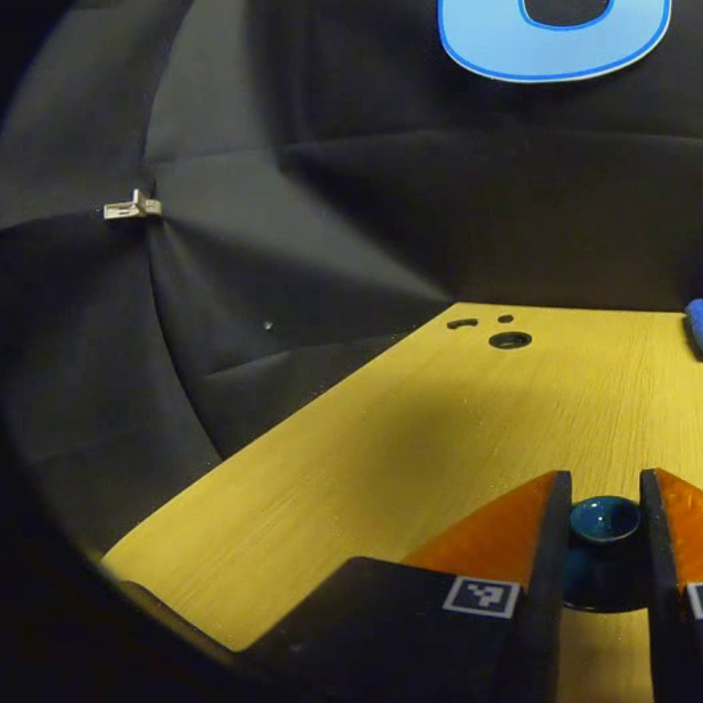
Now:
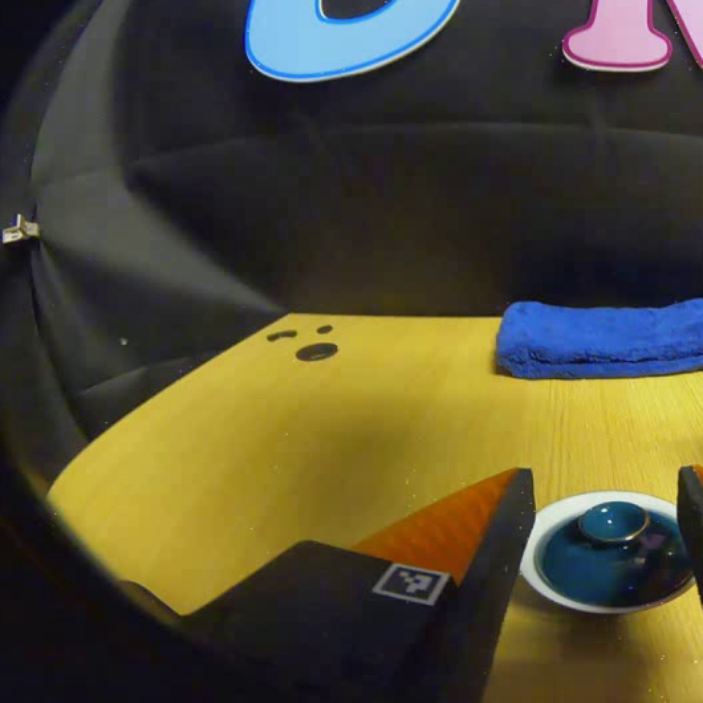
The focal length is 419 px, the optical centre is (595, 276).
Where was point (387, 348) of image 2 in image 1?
[582, 337]
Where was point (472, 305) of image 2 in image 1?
[645, 301]
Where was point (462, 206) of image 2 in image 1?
[664, 210]
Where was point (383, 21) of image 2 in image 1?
[598, 33]
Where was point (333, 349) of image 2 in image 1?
[526, 337]
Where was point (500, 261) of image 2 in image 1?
[691, 262]
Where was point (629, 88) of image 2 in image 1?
out of view
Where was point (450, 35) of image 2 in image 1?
[661, 52]
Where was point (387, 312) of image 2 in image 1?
[568, 303]
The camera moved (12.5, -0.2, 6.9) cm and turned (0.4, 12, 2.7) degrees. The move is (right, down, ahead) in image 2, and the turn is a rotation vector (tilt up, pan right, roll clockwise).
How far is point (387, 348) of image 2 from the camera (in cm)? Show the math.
In image 1: (582, 337)
Lens distortion: too large to triangulate
Estimated depth ≈ 45.6 cm
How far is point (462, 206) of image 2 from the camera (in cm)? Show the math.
In image 1: (664, 210)
Lens distortion: too large to triangulate
Estimated depth ≈ 45.5 cm
